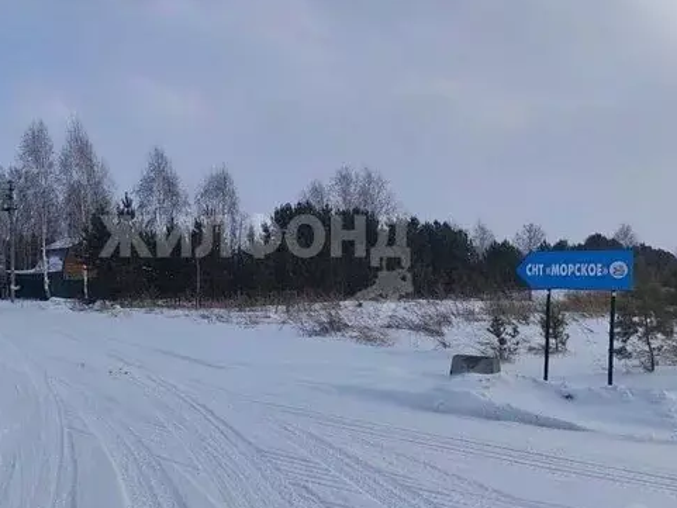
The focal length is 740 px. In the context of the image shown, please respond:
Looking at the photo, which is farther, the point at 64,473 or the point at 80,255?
the point at 80,255

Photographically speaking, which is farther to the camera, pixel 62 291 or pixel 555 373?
pixel 62 291

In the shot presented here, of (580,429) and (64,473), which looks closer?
(64,473)

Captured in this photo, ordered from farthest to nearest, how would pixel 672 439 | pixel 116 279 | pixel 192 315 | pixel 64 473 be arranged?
pixel 116 279, pixel 192 315, pixel 672 439, pixel 64 473

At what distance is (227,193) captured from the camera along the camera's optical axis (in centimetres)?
6387

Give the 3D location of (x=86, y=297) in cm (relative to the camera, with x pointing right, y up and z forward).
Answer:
(-1512, -262, 4292)

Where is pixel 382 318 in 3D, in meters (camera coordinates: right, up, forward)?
(1.37, -2.13, 24.48)

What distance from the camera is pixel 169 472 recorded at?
6441 mm

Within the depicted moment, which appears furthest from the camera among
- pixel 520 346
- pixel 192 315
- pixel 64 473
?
pixel 192 315

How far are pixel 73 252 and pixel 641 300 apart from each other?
40434 millimetres

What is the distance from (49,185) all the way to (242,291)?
17551mm

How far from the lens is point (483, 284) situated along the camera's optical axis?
4789cm

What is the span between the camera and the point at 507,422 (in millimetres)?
9576

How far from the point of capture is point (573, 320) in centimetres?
2281

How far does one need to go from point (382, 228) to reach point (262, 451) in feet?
140

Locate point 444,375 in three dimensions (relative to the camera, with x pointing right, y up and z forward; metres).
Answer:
(1.74, -2.05, 12.72)

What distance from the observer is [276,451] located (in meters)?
7.44

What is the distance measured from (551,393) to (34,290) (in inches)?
1814

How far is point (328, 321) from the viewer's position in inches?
877

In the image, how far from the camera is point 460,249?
60856 millimetres

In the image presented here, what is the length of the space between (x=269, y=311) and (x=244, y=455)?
23.7 metres

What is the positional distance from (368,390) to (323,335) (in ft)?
30.6

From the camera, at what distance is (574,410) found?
10.1 m
